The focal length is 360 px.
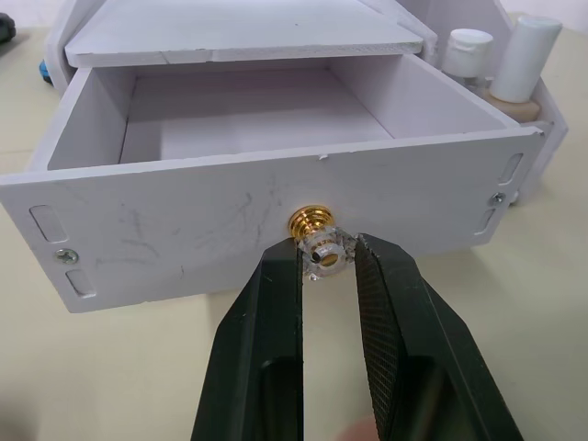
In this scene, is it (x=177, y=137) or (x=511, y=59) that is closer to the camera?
(x=177, y=137)

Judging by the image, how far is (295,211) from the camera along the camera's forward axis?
0.102m

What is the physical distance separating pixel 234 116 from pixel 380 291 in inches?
5.90

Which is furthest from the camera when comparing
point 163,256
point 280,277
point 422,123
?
point 422,123

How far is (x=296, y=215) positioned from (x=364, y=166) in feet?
0.075

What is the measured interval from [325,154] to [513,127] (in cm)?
6.5

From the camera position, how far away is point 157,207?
0.302 feet

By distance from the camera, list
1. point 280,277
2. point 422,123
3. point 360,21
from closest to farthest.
point 280,277 → point 422,123 → point 360,21

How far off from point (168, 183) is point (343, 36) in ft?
0.424

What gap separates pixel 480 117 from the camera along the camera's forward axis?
0.122 meters

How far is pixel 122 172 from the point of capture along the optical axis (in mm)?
85

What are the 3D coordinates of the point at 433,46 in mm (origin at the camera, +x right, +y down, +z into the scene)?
(67, -81, 170)

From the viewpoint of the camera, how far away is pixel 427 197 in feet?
0.364

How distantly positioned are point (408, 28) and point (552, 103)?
11.7 centimetres

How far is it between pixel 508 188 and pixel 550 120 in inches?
6.04

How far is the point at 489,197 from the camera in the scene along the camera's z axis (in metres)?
0.119

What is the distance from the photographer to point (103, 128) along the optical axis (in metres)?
0.145

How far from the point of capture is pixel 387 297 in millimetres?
67

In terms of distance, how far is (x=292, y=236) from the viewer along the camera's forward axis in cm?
10.5

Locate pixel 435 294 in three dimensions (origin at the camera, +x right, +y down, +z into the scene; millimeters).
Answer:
(28, 15, 69)

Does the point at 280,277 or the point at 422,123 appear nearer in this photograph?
the point at 280,277

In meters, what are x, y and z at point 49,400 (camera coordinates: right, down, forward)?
(-0.108, 0.082, 0.159)

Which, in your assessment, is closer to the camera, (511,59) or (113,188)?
(113,188)
